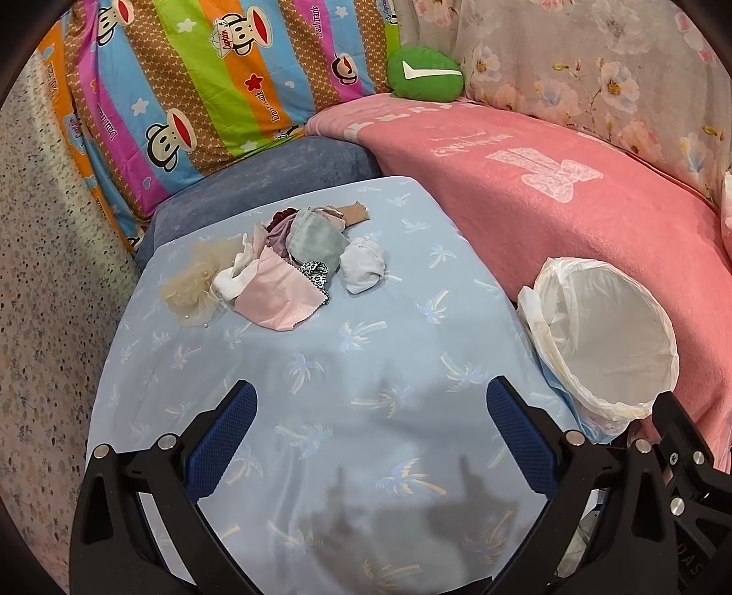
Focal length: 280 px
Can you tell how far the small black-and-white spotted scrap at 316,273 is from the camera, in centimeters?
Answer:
36 centimeters
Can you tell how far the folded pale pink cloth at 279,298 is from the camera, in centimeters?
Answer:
33 centimeters
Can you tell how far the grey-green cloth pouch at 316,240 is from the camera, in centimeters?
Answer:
38 centimeters
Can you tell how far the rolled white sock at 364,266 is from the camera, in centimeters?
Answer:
34 centimeters
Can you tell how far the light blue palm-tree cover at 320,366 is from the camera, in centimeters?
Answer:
30 centimeters
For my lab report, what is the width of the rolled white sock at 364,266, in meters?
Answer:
0.06 meters
